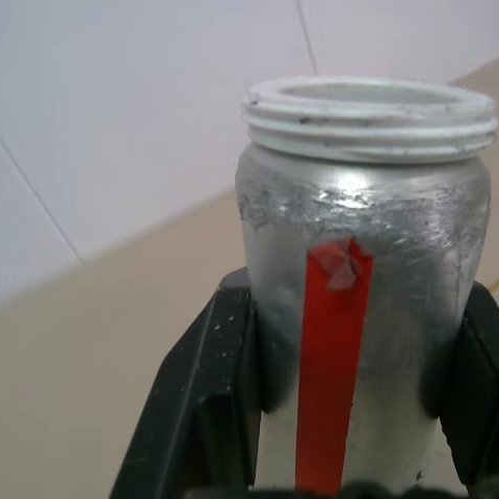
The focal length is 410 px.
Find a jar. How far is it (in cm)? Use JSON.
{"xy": [364, 259], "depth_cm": 5.8}
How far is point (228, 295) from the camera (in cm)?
7.5
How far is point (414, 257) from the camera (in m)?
0.059
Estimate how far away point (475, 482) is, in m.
0.067
